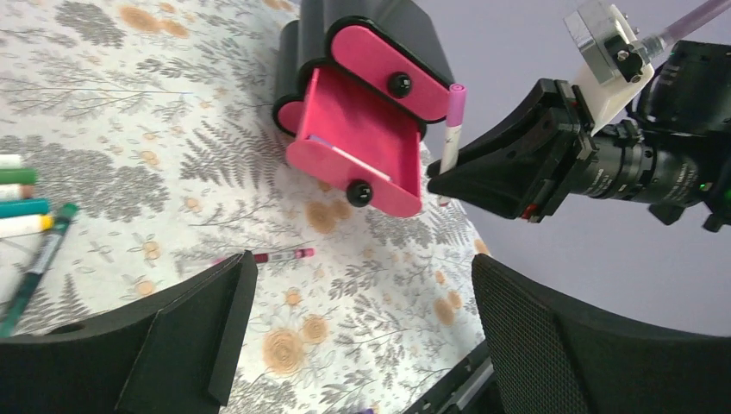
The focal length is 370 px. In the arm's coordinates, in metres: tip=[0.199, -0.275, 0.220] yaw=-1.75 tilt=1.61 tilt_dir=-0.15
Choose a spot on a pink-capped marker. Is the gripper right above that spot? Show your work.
Pink-capped marker: pixel (458, 90)
Going straight down, the gripper lands at: (180, 385)
Offset right in the picture ≈ 0.067 m
Offset up in the picture ≈ 0.166 m
Picture right, in the arm's axes = (cos(yaw), sin(yaw)) = (cos(-1.75), sin(-1.75)) = (-0.178, -0.984)
Picture up, in the arm's axes = (-sin(yaw), cos(yaw)) = (0.984, -0.178)
Move = offset right · picture right + offset up · picture up = 0.067 · (-0.178, -0.984) + 0.166 · (0.984, -0.178) = (0.151, -0.095) m
New position = tip + move = (0.199, -0.275) + (0.151, -0.095) = (0.350, -0.370) m
Distance to move = √(0.151² + (-0.095)²) = 0.178 m
Lined up (within 0.02 m)? 0.178 ≥ 0.02, so no
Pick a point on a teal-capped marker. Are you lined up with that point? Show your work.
Teal-capped marker: pixel (36, 206)
Going straight down, the gripper lands at: (180, 385)
Offset right in the picture ≈ -0.135 m
Offset up in the picture ≈ 0.090 m
Picture right, in the arm's axes = (cos(yaw), sin(yaw)) = (cos(-1.75), sin(-1.75)) = (-0.178, -0.984)
Picture up, in the arm's axes = (-sin(yaw), cos(yaw)) = (0.984, -0.178)
Move = offset right · picture right + offset up · picture up = -0.135 · (-0.178, -0.984) + 0.090 · (0.984, -0.178) = (0.113, 0.117) m
New position = tip + move = (0.199, -0.275) + (0.113, 0.117) = (0.312, -0.158) m
Distance to move = √(0.113² + 0.117²) = 0.163 m
Lined up (within 0.02 m)? 0.163 ≥ 0.02, so no
